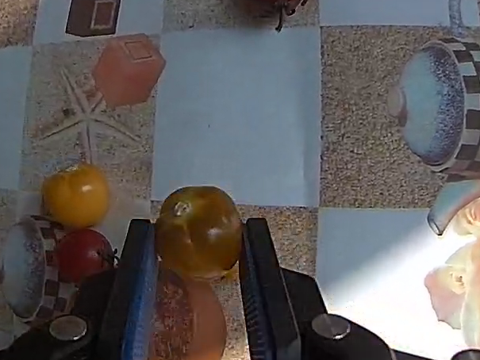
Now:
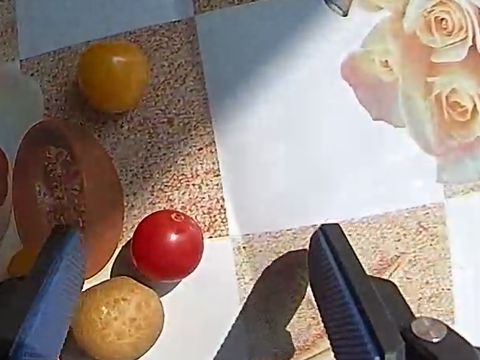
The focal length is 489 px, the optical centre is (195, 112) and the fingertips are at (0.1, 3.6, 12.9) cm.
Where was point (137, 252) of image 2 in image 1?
out of view
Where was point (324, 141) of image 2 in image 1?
[397, 331]
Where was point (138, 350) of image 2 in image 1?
out of view
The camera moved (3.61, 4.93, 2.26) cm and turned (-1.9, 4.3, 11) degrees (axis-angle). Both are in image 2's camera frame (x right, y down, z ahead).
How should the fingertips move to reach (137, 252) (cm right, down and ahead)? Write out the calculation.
Same point in image 1: out of view, so can't triangulate
Depth by eye ≈ 12.9 cm
Right of the camera = (x − centre x) × depth / focal length = (137 − 195) × 12.9 / 489 = -1.5 cm
Down from the camera = (y − centre y) × depth / focal length = (252 − 112) × 12.9 / 489 = 3.7 cm
From the fingertips = (right, down, depth) − fingertips = (-1.5, 3.7, 12.9) − (0.1, 3.6, 12.9) = (-1.6, 0.1, 0.0) cm
Is that point where the fingertips would close? yes
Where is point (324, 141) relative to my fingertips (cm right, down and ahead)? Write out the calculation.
Same point in image 1: (397, 331)
Lens distortion: too large to triangulate
Depth by eye ≈ 13.3 cm
Right of the camera = (x − centre x) × depth / focal length = (324 − 195) × 13.3 / 489 = 3.5 cm
Down from the camera = (y − centre y) × depth / focal length = (141 − 112) × 13.3 / 489 = 0.8 cm
From the fingertips = (right, down, depth) − fingertips = (3.5, 0.8, 13.3) − (0.1, 3.6, 12.9) = (3.4, -2.8, 0.4) cm
Is that point where the fingertips would close? no
